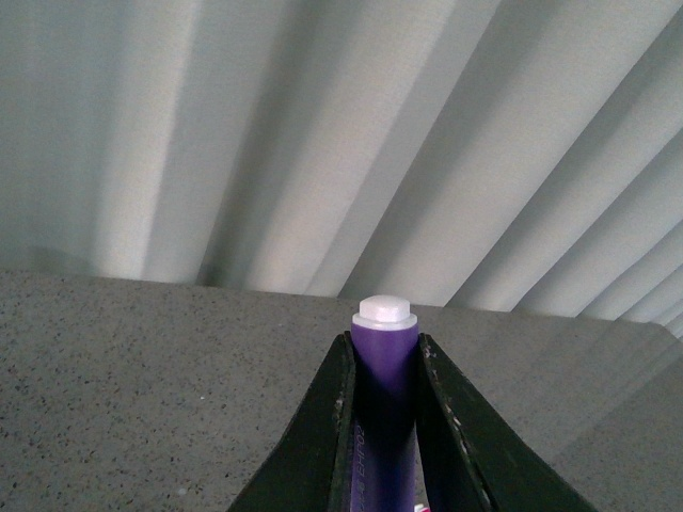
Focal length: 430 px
Q1. Okay, how far behind the spot at (324, 465) does the purple pen located at (384, 364) sit (cm)?
A1. 2.6

Q2. Camera-to-spot at (530, 195) range (cm)?
A2. 45.1

Q3. please estimate depth for the spot at (615, 470)
I need it in cm.
A3. 43.6

Q4. Please tell me the depth of the spot at (400, 113) as seen from the camera. I need it in cm.
A4. 33.0

Q5. What depth does the camera see the spot at (184, 96) at (cm)?
A5. 27.3

Q6. Nearer to camera: the spot at (43, 77), or the spot at (78, 257)?
A6. spot at (43, 77)

